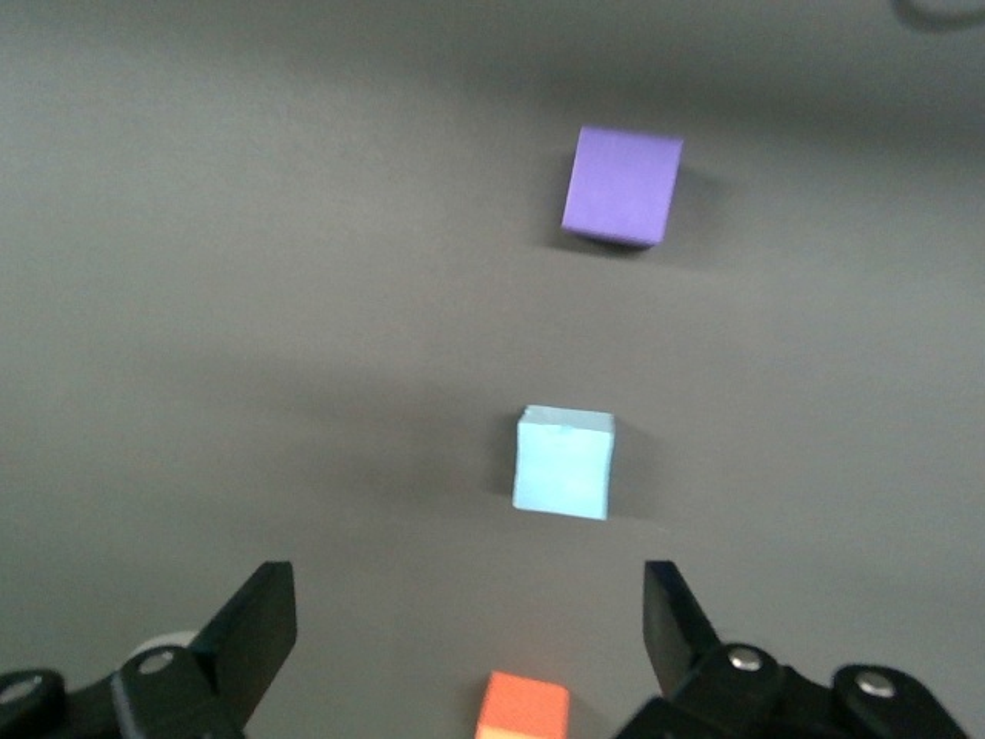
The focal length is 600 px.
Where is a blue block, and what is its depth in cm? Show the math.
Pixel: (565, 459)
Opposite edges: (516, 457), (610, 466)
Apparent size = √((610 - 516)² + (466 - 457)²) = 94 px
Actual size ≈ 6.1 cm
Distance from the camera = focal length · actual size / apparent size = 600 · 6.1 / 94 = 38.9 cm
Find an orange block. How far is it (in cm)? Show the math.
Pixel: (524, 710)
Opposite edges: (482, 705), (568, 705)
Apparent size = 568 - 482 = 86 px
Actual size ≈ 6.7 cm
Distance from the camera = focal length · actual size / apparent size = 600 · 6.7 / 86 = 46.7 cm
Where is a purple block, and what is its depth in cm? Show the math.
Pixel: (624, 185)
Opposite edges: (610, 243), (632, 132)
Apparent size = √((632 - 610)² + (243 - 132)²) = 113 px
Actual size ≈ 6.8 cm
Distance from the camera = focal length · actual size / apparent size = 600 · 6.8 / 113 = 36.1 cm
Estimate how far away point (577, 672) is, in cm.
47.3
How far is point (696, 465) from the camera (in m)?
0.435
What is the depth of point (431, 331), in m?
0.453
